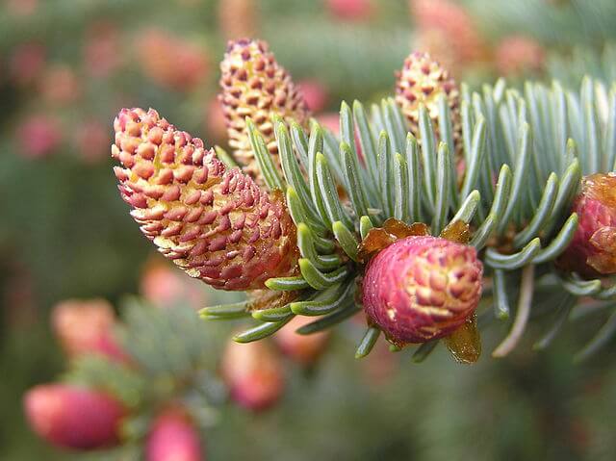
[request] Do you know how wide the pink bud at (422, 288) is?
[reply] Roughly 1.3cm
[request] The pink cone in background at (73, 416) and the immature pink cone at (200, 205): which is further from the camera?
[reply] The pink cone in background
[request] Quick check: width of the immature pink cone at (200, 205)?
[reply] Roughly 1.2cm
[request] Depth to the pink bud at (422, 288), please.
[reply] Roughly 10.5cm
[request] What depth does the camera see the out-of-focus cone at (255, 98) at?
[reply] Roughly 12.7cm
